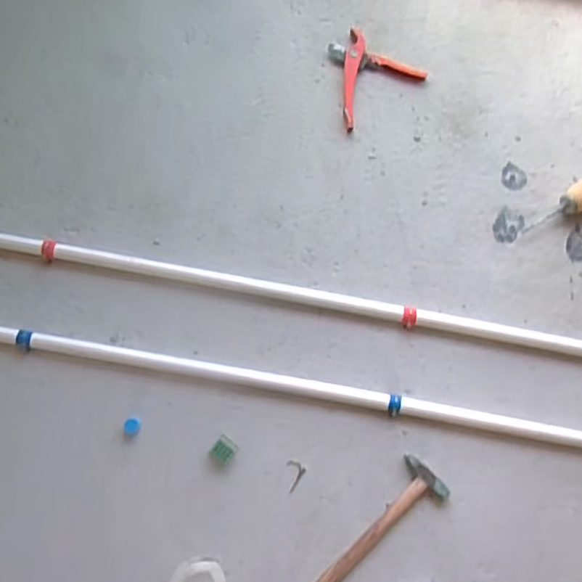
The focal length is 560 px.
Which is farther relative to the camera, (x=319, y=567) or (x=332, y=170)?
(x=332, y=170)

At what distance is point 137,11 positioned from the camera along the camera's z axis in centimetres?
115.6

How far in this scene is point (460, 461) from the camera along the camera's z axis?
40.32 inches

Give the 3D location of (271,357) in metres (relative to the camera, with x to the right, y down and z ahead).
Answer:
(-0.038, 0.125, 1.055)

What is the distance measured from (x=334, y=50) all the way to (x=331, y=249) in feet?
1.35

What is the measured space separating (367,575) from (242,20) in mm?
1096

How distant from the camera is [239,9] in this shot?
1159 mm

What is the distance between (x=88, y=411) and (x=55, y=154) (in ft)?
1.64

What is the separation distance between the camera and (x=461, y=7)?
3.855 feet

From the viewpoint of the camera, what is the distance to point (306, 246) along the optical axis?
1.08m

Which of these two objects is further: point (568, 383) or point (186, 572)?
point (568, 383)

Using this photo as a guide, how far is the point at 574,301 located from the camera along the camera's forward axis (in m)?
1.09

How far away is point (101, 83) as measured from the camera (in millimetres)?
1129

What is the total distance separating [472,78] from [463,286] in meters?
0.44

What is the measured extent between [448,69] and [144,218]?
2.272 feet

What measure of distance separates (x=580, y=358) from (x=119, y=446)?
872 millimetres

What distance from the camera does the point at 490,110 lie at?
45.39 inches

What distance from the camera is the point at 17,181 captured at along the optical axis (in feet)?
3.53

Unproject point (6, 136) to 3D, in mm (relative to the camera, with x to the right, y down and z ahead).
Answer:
(-555, -301, 1094)

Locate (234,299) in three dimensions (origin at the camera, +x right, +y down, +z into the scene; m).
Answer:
(-0.105, 0.016, 1.050)
